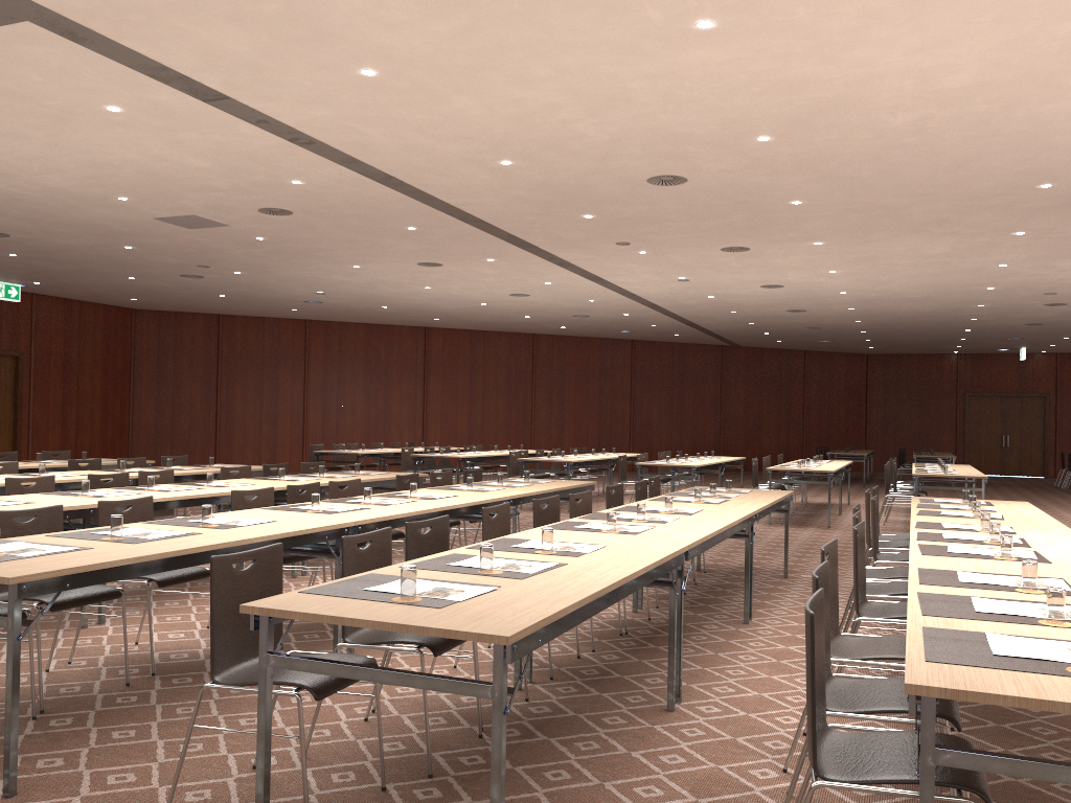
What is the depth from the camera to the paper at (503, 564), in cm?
394.0
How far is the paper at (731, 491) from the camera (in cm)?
876.8
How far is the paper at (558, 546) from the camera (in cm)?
455.7
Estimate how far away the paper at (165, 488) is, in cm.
756.7
